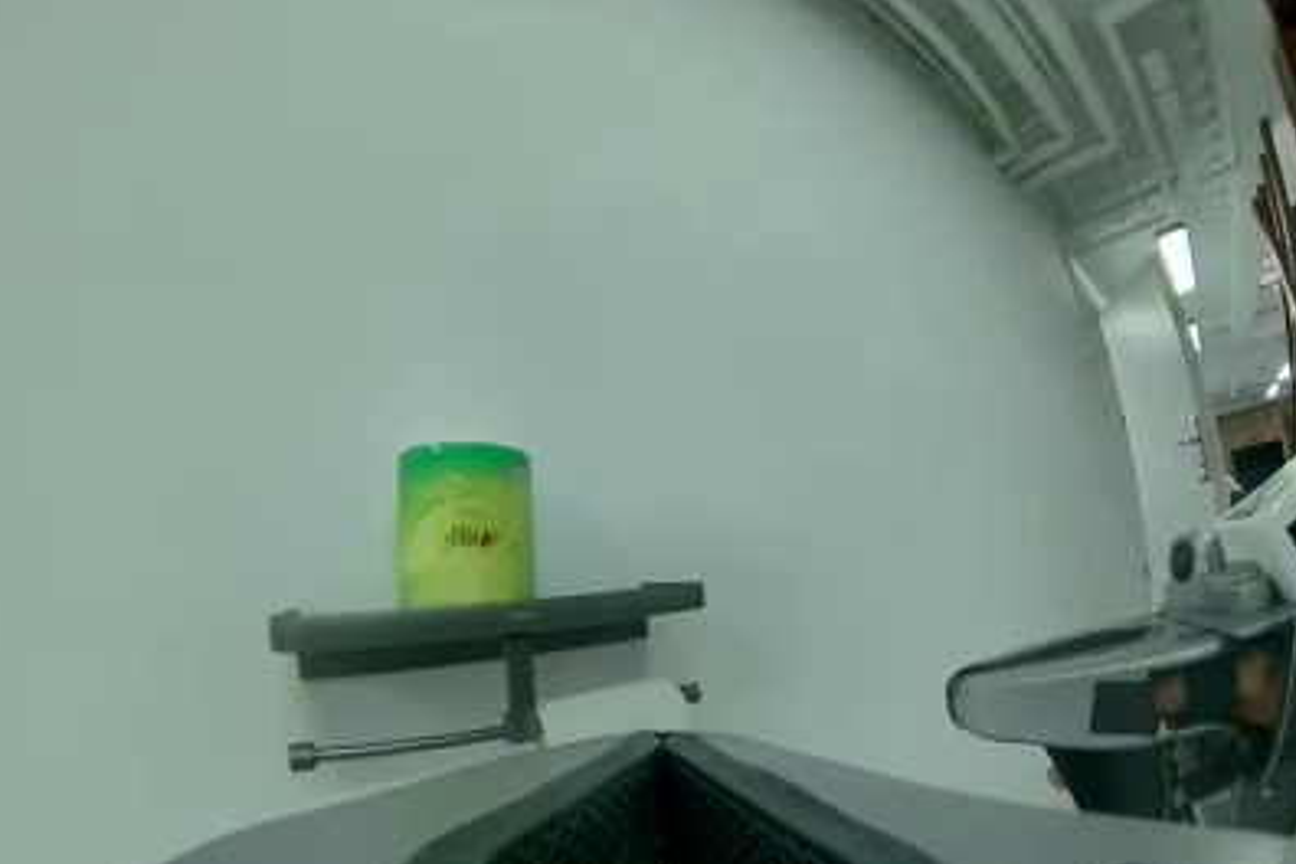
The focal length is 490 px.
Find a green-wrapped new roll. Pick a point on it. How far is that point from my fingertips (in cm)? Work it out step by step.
Where the fingertips would meet: at (690, 719), depth ≈ 11.0 cm
Green-wrapped new roll: at (463, 492), depth ≈ 29.0 cm
Forward = object depth - fingertip depth = 29.0 - 11.0 = 18.0 cm
Right of the fingertips ≈ -12.7 cm
Down from the fingertips ≈ -5.3 cm
Distance = sqrt(forward^2 + right^2 + down^2) = sqrt(18.0^2 + (-12.7)^2 + (-5.3)^2) = 22.7 cm
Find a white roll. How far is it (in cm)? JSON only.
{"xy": [643, 705], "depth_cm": 32.6}
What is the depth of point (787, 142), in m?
0.722
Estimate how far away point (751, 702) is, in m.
0.488
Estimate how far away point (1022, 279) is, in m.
1.376
